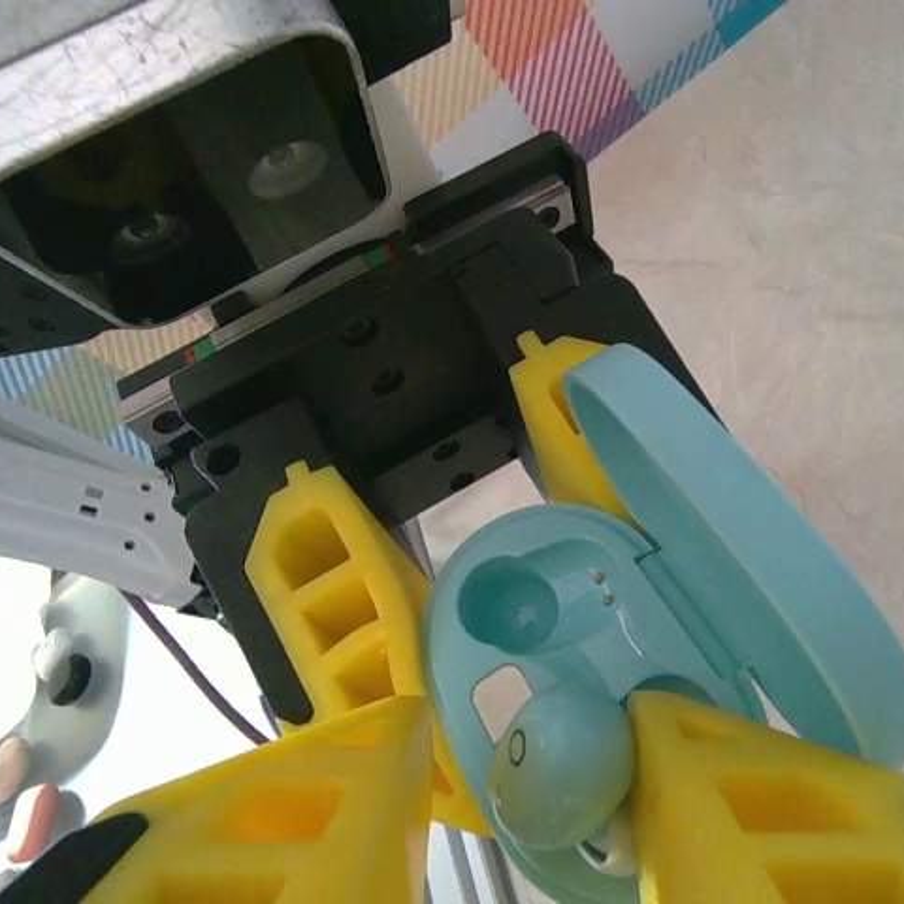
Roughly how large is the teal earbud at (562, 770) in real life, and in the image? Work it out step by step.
Real span ~ 1.7 cm
Edges: (562, 686), (562, 848)
Apparent span = 848 - 686 = 162 px
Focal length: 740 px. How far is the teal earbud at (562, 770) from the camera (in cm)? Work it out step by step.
Depth = focal length * real span / apparent span = 740 * 1.7 / 162 = 7.8 cm
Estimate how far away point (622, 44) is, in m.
0.627
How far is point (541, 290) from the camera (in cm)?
12.5
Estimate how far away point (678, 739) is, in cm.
7.6
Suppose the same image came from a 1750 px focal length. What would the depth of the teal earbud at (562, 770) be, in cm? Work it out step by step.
Depth = focal length * real span / apparent span = 1750 * 1.7 / 162 = 18.4 cm
